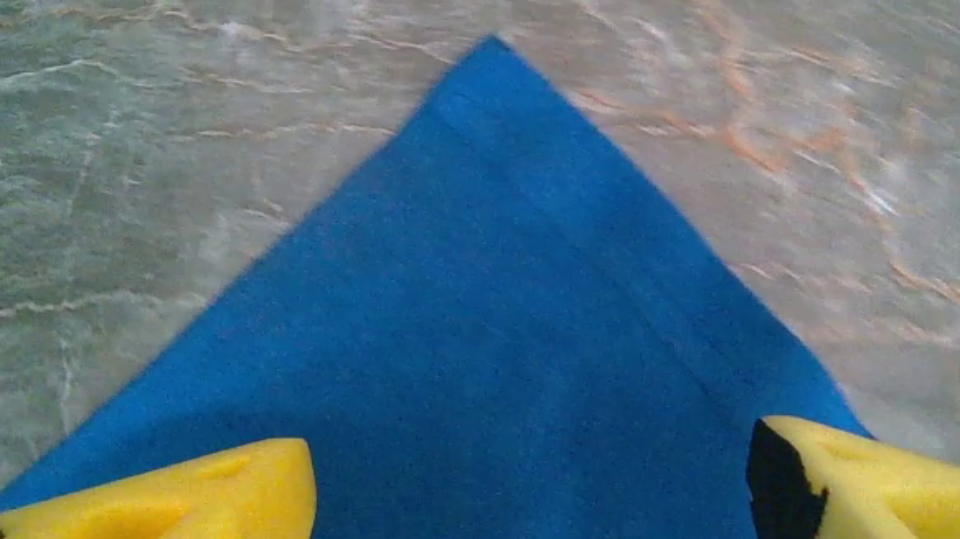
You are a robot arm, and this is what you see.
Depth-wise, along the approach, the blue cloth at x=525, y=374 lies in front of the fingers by twenty-two millimetres.
